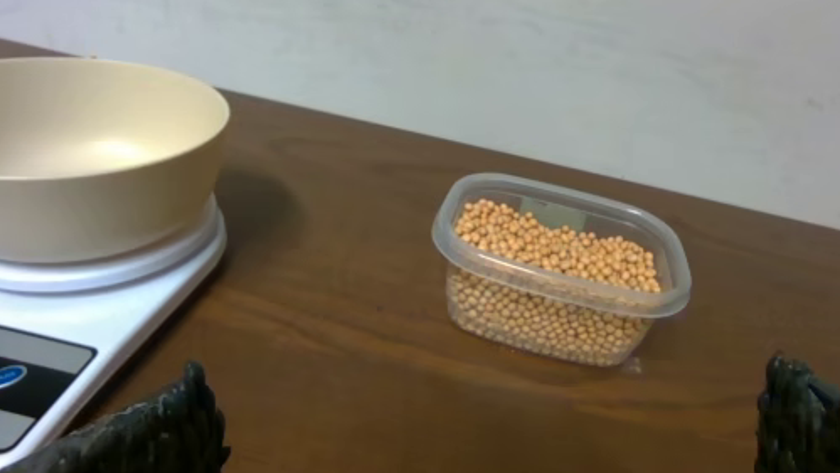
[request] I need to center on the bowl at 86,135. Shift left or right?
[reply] Left for the bowl at 86,135.
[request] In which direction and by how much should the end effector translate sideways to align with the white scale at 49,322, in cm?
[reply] About 21.8 cm to the left.
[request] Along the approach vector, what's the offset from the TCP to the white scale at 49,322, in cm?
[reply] 15.5 cm or so.
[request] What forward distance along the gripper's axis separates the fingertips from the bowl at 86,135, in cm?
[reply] Approximately 28.0 cm.
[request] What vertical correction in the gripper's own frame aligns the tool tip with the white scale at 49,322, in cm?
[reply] It's 8.6 cm down in the gripper's frame.
